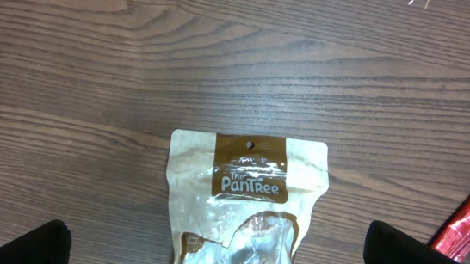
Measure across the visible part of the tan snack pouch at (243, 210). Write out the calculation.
Physical span ≈ 13.9 cm
Edge pixels: (170, 210), (311, 210)
Apparent span = 311 − 170 = 141 px
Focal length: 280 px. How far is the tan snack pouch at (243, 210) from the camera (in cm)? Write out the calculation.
Depth = focal length × physical span ÷ apparent span = 280 × 13.9 ÷ 141 = 27.6 cm
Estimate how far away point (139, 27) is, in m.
0.269
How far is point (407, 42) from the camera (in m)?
0.275
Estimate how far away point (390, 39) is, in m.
0.275
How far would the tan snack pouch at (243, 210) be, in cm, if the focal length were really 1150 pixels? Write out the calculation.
Depth = focal length × physical span ÷ apparent span = 1150 × 13.9 ÷ 141 = 113.4 cm
